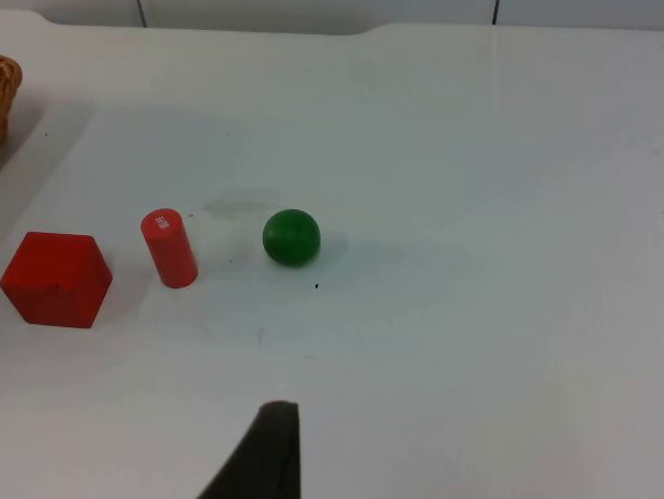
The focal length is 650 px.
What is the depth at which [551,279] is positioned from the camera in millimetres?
486

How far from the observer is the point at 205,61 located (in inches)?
27.37

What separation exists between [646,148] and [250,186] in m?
0.347

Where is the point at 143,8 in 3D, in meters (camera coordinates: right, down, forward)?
(-0.216, -0.276, 0.761)

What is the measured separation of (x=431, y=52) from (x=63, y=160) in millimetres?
382

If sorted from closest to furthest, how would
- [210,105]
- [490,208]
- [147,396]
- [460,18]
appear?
[147,396] < [490,208] < [210,105] < [460,18]

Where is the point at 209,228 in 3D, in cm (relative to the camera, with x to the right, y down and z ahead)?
(-10.0, -1.7, 53.3)

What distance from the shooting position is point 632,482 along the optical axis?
1.256 ft

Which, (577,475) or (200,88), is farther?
(200,88)

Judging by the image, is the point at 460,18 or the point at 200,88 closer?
the point at 200,88

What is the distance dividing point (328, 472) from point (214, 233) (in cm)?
22.2

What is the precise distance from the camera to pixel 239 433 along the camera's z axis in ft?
1.347

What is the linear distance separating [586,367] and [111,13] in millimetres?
644

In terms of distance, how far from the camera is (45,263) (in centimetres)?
44.5

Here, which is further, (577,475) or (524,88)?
(524,88)

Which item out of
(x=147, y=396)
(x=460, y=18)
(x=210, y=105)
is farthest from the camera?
(x=460, y=18)

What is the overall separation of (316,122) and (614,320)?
31.4 centimetres

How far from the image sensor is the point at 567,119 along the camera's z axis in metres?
0.613

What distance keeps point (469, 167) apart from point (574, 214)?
0.096m

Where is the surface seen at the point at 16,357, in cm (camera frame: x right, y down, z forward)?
(-21.8, 7.5, 45.4)

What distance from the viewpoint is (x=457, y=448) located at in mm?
400

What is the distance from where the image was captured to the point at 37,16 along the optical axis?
2.515 feet

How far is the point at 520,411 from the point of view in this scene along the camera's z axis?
0.415 meters
